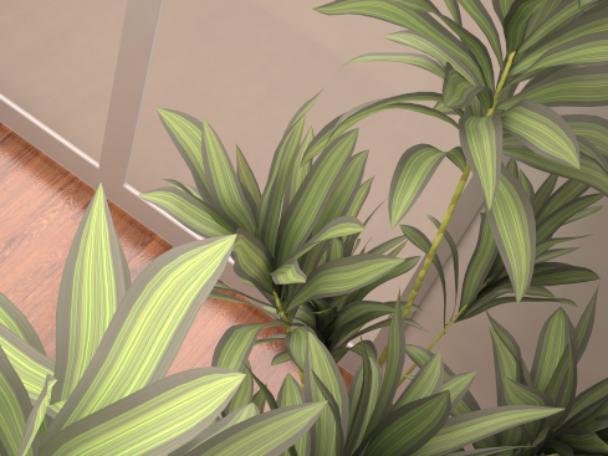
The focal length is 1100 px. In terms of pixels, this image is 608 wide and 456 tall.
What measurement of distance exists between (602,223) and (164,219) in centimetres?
140

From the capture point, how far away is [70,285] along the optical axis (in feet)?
3.42

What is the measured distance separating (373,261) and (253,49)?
45.2 inches

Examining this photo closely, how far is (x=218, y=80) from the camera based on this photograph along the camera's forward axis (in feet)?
9.61

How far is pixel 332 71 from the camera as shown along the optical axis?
2.70m

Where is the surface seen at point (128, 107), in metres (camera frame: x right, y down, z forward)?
(-0.51, -0.35, 3.19)

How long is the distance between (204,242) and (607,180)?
3.84 ft

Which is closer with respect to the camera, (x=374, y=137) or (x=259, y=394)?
(x=259, y=394)

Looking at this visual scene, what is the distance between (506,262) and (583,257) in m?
0.91

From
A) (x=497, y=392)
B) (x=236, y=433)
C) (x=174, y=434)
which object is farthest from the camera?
(x=497, y=392)

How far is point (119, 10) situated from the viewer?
2975 mm

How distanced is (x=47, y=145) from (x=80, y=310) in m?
2.58

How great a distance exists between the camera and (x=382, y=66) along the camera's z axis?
2606 millimetres

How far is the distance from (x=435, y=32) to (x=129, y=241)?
6.03 ft

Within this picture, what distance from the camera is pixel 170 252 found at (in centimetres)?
90

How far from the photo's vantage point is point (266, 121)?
2.92 metres

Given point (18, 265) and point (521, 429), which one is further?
point (18, 265)

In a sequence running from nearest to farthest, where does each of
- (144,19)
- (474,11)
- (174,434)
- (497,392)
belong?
1. (174,434)
2. (474,11)
3. (497,392)
4. (144,19)

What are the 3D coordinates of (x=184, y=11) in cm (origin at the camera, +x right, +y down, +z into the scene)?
(-31, -56, 285)

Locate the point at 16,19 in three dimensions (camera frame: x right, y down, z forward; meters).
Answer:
(-0.86, -0.63, 3.24)

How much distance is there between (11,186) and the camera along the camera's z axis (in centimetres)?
347

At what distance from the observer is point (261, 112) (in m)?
2.91

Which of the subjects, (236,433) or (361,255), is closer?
(236,433)
